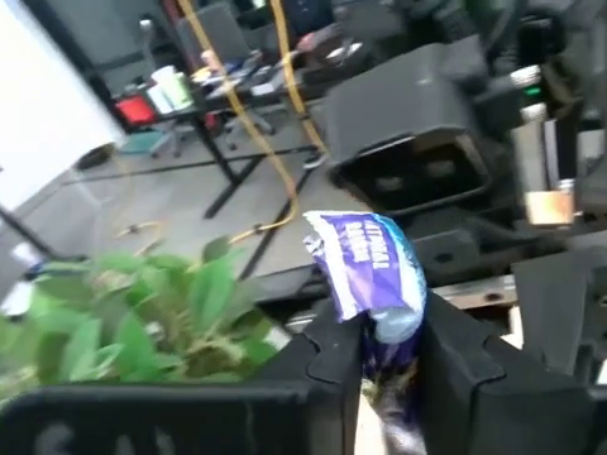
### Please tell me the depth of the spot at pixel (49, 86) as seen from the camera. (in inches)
206.6 in

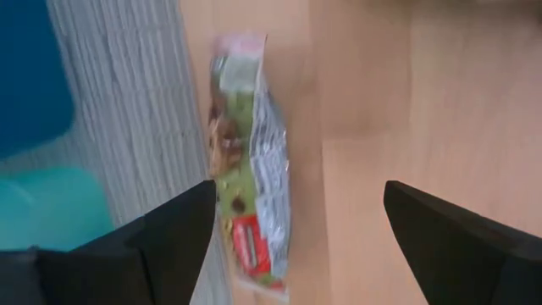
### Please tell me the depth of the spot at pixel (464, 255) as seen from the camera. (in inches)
2.6 in

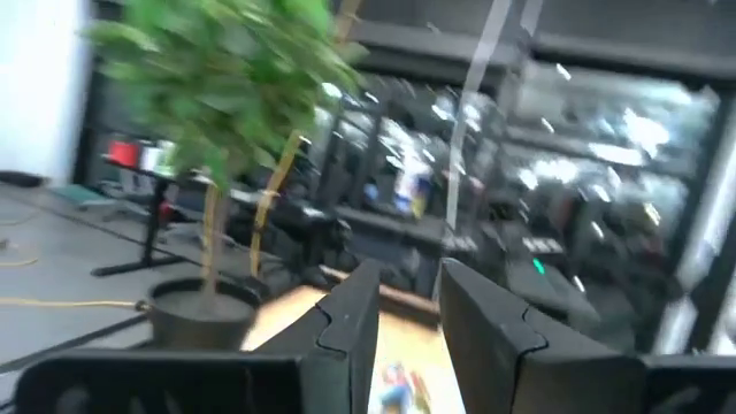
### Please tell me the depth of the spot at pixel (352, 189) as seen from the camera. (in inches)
128.8 in

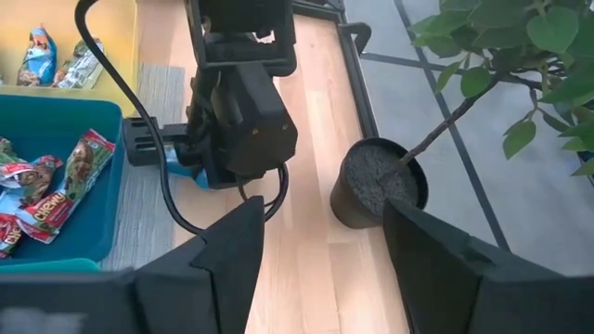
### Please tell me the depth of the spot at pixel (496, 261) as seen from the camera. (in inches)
2.5 in

